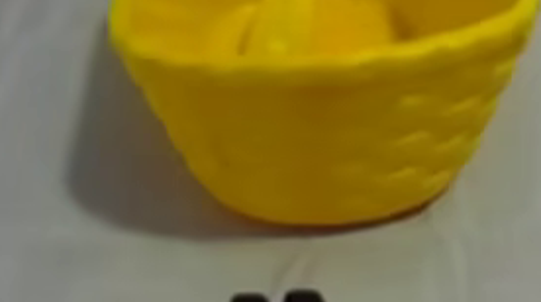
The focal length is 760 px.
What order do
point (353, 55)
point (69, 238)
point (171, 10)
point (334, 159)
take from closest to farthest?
1. point (353, 55)
2. point (334, 159)
3. point (69, 238)
4. point (171, 10)

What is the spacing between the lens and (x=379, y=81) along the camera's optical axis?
290mm

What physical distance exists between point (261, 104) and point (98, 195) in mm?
144

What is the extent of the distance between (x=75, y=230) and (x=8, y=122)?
0.118 meters

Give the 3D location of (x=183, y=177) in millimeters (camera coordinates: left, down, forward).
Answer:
(47, 14, 408)

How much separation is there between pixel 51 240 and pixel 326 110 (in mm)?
169

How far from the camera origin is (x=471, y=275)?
13.50 inches

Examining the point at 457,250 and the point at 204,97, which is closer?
the point at 204,97

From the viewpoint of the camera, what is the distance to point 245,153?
0.326 m

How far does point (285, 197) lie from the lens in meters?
0.347

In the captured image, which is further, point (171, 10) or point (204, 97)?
point (171, 10)

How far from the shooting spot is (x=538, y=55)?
476 mm

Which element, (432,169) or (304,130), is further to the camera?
(432,169)

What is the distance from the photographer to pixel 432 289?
1.112ft

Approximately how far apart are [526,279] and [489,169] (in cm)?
7.8

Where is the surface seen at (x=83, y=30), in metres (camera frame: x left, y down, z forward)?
(0.135, -0.088, 0.533)

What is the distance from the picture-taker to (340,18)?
0.502 m

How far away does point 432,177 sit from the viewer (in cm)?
35.1

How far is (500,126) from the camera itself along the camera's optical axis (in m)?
0.423

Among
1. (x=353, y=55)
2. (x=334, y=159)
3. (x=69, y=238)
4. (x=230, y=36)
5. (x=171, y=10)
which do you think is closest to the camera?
(x=353, y=55)

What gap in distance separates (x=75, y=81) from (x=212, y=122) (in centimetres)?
20.9

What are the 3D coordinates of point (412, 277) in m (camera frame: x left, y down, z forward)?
(-0.066, 0.058, 0.346)

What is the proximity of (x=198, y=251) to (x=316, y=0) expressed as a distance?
223mm
